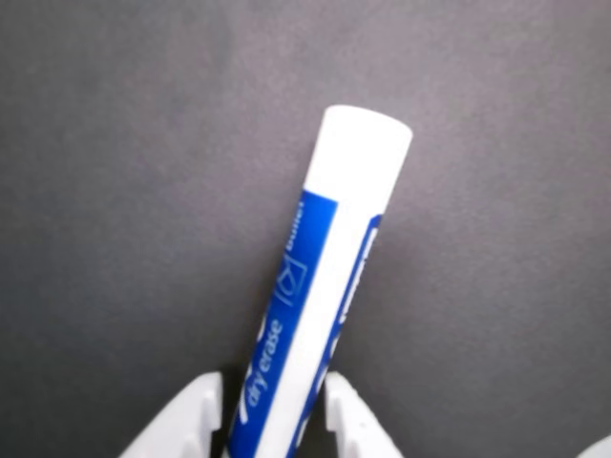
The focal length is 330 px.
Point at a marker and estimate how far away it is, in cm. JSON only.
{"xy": [364, 143], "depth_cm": 5.7}
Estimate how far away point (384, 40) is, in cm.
7.3
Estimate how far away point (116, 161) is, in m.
0.086
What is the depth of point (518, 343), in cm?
7.8
